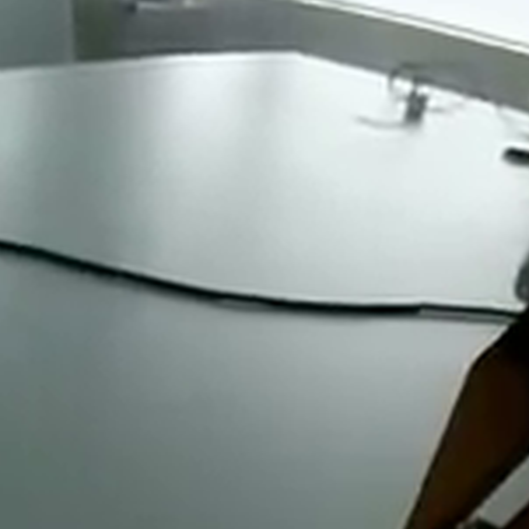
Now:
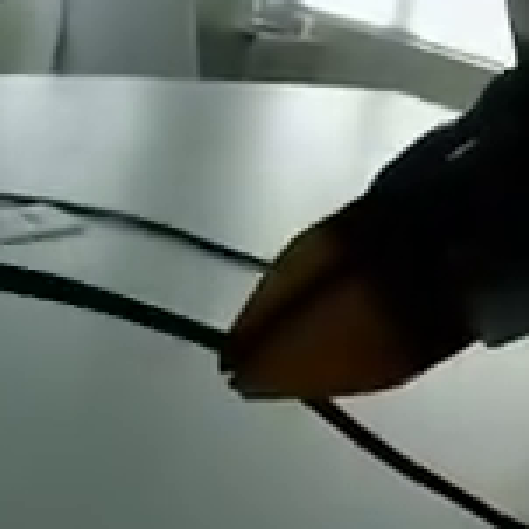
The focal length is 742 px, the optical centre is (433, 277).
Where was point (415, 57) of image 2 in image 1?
[303, 14]
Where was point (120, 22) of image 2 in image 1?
out of view
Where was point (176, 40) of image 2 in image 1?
[53, 25]
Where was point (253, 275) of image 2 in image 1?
[115, 290]
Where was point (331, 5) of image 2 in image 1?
out of view
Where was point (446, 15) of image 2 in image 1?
out of view
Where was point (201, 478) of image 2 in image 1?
out of view
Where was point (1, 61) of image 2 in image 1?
out of view
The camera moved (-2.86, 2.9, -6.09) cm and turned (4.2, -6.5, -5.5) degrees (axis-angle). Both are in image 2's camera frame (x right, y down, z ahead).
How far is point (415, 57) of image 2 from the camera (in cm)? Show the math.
Same point in image 1: (303, 14)
Lens distortion: too large to triangulate
Depth by eye ≈ 283.4 cm
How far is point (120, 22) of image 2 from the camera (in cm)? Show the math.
Same point in image 1: out of view, so can't triangulate
Depth by eye ≈ 175.5 cm
